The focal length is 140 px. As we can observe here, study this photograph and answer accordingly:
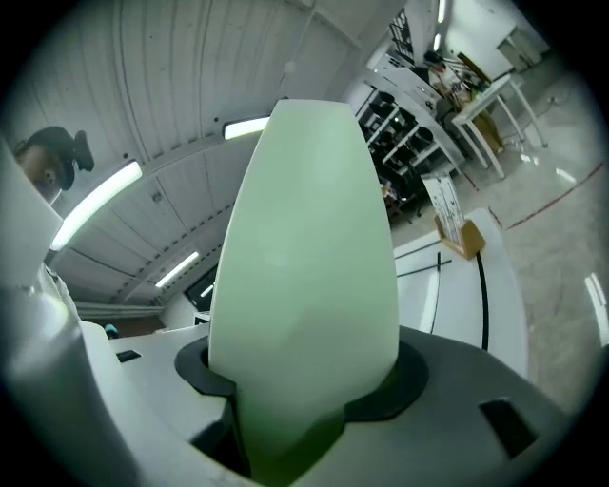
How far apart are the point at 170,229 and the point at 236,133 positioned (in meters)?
2.139

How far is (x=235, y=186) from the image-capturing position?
291.0cm

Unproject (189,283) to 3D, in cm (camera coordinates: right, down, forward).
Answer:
(-377.6, 133.9, 407.9)

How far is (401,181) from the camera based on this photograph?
201.9 cm

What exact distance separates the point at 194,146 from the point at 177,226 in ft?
5.535

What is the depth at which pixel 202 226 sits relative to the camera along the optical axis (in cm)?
291.0

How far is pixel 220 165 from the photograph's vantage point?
2.081 m

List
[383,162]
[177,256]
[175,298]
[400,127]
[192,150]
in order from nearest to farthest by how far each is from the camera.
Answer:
[192,150]
[400,127]
[383,162]
[177,256]
[175,298]

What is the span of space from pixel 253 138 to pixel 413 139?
8.858 feet

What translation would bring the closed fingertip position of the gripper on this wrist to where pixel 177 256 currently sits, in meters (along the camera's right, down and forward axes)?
(-2.823, 0.217, 2.584)

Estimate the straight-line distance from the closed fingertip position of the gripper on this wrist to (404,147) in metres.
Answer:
2.989

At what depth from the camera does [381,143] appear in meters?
2.018

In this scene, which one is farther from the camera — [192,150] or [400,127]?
[400,127]

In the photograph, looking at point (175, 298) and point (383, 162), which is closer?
point (383, 162)

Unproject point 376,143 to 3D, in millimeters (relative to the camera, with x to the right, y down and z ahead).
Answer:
(1333, -1798, 2059)

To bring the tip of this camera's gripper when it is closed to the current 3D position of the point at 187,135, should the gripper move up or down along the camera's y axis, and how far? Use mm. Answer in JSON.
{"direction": "up", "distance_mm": 1402}

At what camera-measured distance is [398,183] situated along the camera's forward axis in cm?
199.6

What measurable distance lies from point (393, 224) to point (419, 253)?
2656 mm

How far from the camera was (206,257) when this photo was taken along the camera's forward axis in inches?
173.15

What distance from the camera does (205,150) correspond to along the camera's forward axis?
1392 mm

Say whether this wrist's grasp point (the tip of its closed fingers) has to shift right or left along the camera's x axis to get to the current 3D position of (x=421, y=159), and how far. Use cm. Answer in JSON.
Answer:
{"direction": "right", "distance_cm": 197.5}

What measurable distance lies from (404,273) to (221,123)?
8.059ft

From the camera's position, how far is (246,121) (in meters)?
1.395

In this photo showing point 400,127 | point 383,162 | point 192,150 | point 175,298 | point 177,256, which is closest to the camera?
point 192,150

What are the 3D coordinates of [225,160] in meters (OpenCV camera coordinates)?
(-1.296, -1.442, 2.080)

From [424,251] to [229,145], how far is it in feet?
8.820
